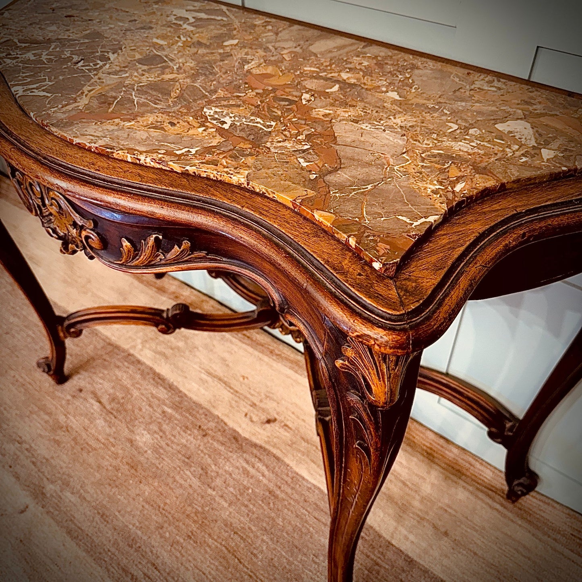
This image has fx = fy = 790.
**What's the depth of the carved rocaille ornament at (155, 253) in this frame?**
102.1 cm

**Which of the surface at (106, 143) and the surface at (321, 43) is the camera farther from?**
the surface at (321, 43)

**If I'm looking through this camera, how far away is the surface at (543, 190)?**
94.4 cm

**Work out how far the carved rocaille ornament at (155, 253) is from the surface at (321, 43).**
47.8 cm

